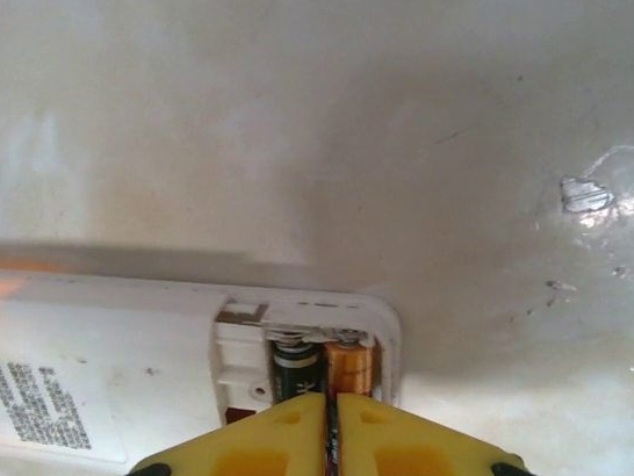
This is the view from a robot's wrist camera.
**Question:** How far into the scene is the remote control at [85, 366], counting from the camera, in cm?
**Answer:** 9.8cm

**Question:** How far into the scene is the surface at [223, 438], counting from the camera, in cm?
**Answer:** 7.1cm

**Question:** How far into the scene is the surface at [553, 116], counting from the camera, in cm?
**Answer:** 7.2cm

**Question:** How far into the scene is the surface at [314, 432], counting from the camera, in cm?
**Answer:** 7.3cm

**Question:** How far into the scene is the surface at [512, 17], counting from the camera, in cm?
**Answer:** 6.8cm

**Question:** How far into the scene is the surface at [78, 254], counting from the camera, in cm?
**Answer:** 11.0cm

